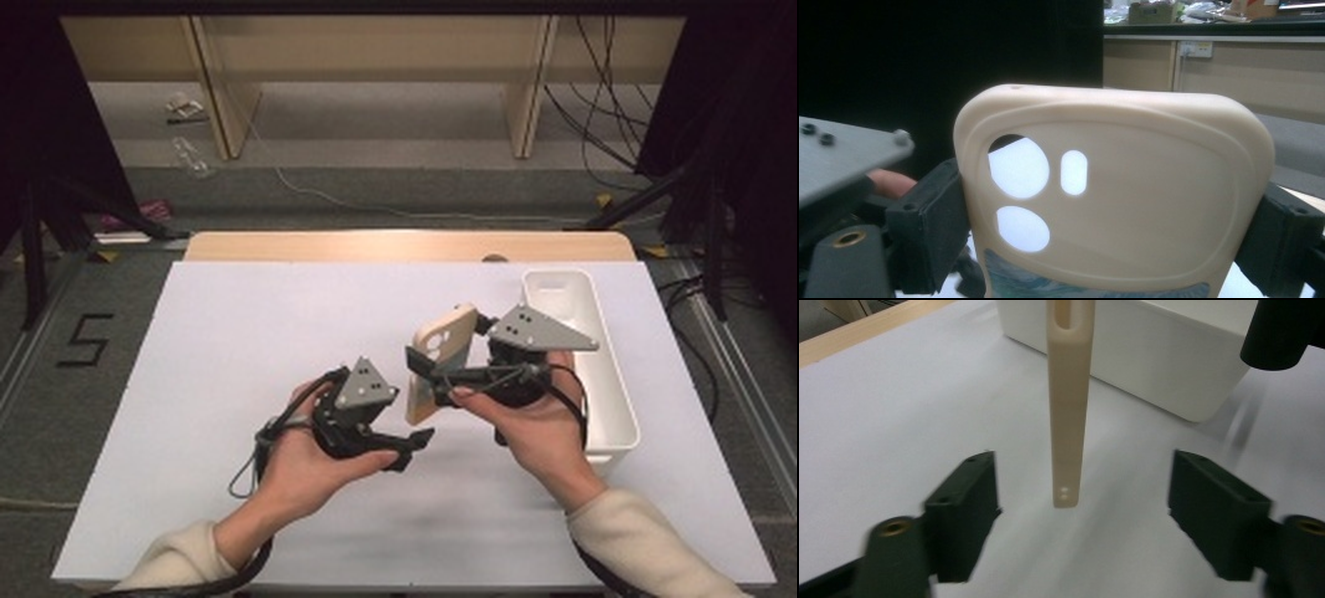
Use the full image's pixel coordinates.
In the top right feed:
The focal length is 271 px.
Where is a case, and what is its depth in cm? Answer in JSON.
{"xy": [1120, 205], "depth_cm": 7.5}
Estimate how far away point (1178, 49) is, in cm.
152.3
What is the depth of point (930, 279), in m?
0.067
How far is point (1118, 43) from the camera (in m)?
1.811
